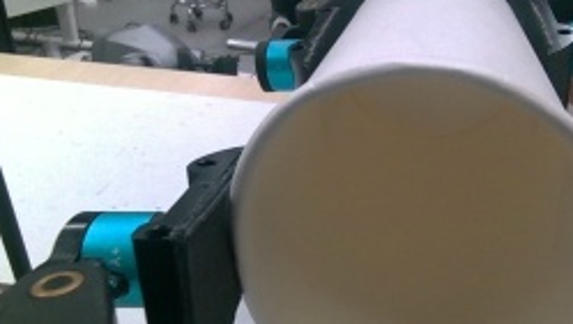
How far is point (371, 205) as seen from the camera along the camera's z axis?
0.264ft

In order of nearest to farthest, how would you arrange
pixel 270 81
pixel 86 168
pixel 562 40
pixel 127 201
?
pixel 562 40 → pixel 270 81 → pixel 127 201 → pixel 86 168

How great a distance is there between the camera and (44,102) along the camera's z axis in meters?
0.479

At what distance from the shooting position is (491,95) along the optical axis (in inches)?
2.58

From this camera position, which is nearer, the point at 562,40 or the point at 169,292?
the point at 169,292

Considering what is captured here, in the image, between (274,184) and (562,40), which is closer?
(274,184)

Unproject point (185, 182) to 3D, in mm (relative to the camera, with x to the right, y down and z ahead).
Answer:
(-68, 15, 359)

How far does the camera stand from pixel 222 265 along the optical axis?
0.083 metres

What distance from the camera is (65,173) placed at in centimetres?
36.9

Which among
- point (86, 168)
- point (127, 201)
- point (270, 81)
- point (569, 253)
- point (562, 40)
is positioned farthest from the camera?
point (86, 168)

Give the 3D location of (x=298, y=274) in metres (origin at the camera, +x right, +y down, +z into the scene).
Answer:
(0.002, 0.019, 0.085)

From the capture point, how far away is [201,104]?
486 millimetres

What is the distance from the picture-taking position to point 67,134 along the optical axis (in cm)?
42.2

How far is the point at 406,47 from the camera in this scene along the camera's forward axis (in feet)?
0.240

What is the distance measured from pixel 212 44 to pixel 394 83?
2.987 m

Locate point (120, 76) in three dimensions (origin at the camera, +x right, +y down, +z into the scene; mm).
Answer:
(-168, -88, 553)

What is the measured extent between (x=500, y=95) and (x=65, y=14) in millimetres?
2813

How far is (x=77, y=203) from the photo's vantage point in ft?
1.097

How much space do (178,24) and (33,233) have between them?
121.05 inches

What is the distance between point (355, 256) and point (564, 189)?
3.5 cm

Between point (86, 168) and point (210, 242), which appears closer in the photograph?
point (210, 242)

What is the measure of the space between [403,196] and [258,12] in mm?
3746

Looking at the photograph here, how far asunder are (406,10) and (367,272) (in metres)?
0.050
